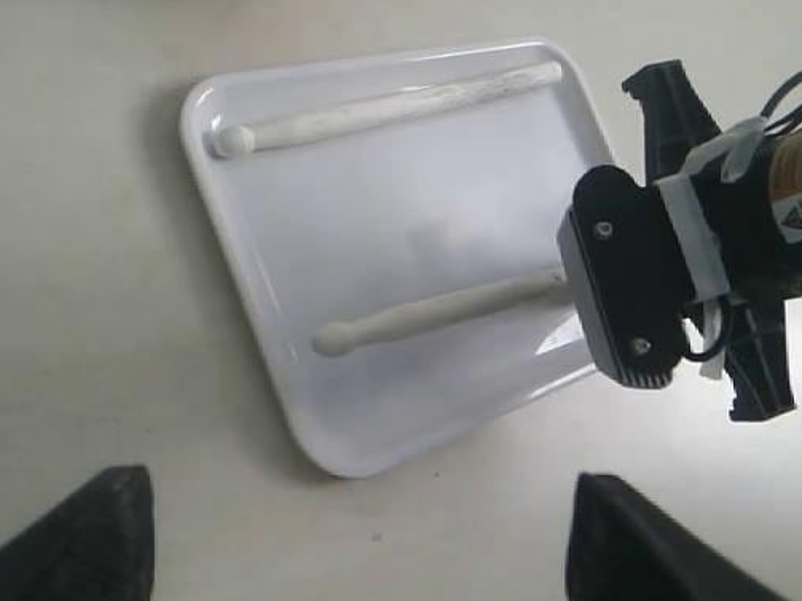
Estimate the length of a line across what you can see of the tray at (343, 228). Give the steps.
Actual size ≈ 19.7 cm
Opposite edges: (362, 59), (497, 415)
Apparent size = √((497 - 362)² + (415 - 59)²) = 381 px
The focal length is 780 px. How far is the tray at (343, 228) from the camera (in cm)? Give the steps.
Depth = focal length · actual size / apparent size = 780 · 19.7 / 381 = 40.3 cm
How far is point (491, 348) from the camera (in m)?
0.41
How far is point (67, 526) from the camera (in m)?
0.09
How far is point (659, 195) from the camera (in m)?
0.28
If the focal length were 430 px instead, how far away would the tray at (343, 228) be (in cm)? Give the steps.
Depth = focal length · actual size / apparent size = 430 · 19.7 / 381 = 22.2 cm
